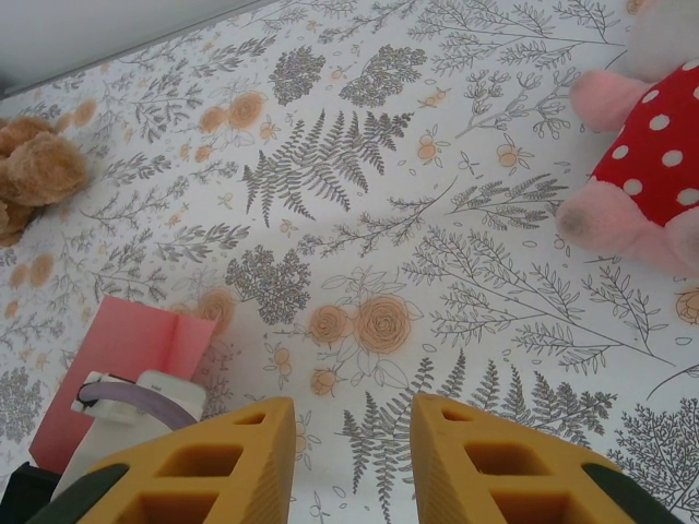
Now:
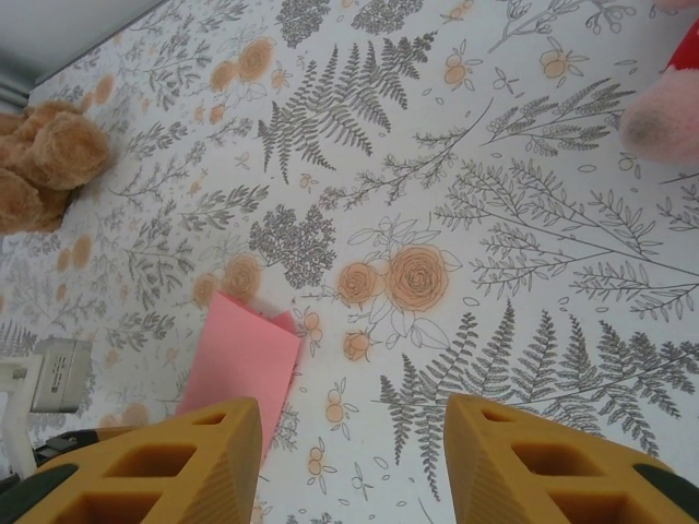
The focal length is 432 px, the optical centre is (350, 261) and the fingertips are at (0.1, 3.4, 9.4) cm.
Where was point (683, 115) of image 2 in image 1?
[600, 216]
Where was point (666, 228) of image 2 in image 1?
[587, 299]
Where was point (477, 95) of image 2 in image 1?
[444, 172]
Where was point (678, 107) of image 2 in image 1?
[597, 210]
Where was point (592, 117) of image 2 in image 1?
[535, 203]
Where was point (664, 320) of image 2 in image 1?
[584, 373]
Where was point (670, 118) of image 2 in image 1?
[591, 217]
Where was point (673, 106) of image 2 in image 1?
[594, 209]
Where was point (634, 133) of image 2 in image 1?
[566, 225]
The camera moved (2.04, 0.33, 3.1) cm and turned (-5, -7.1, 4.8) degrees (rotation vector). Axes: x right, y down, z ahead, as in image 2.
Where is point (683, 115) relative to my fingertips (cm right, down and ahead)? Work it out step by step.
In image 1: (600, 216)
Lens distortion: small
Corrected for the turn = (600, 216) rotated by (5, 7.1, -4.8) degrees = (675, 146)
Shift in y = 146 - 115 = 31 px
Pixels from centre = 146 - 261 = -115 px
Depth = (focal length * move down - pixels from centre * move ahead) / shift = (432 * 0.33 - (-115) * 3.1) / 31 = (142.56 - (-356.5)) / 31 = 499.06 / 31 = 16.1 cm
Right of the camera ~ 12.6 cm
Down from the camera ~ -5.5 cm
From the fingertips = (right, down, depth) - fingertips = (12.6, -5.5, 16.1) - (0.1, 3.4, 9.4) = (12.5, -8.9, 6.7) cm
Between the fingers? no
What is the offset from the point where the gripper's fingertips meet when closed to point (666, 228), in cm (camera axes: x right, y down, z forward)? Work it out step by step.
In image 1: (587, 299)
Lens distortion: small
Corrected for the turn = (587, 299) rotated by (5, 7.1, -4.8) degrees = (663, 239)
Shift in y = 239 - 228 = 11 px
Pixels from centre = 239 - 261 = -22 px
Depth = (focal length * move down - pixels from centre * move ahead) / shift = (432 * 0.33 - (-22) * 3.1) / 11 = (142.56 - (-68.2)) / 11 = 210.76 / 11 = 19.2 cm
Right of the camera ~ 14.2 cm
Down from the camera ~ -1.5 cm
From the fingertips = (right, down, depth) - fingertips = (14.2, -1.5, 19.2) - (0.1, 3.4, 9.4) = (14.1, -4.9, 9.8) cm
Between the fingers? no
